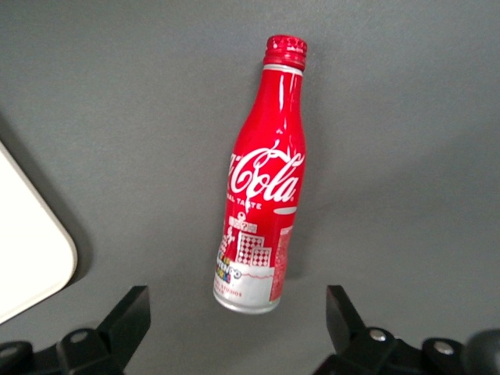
How long is the bottle, measured along its longest visible side?
[A] 95 mm
[B] 183 mm
B

Looking at the bottle, how wide is it?
[A] 48 mm
[B] 24 mm
A

The bottle — depth?
[A] 300 mm
[B] 484 mm
[C] 186 mm
C

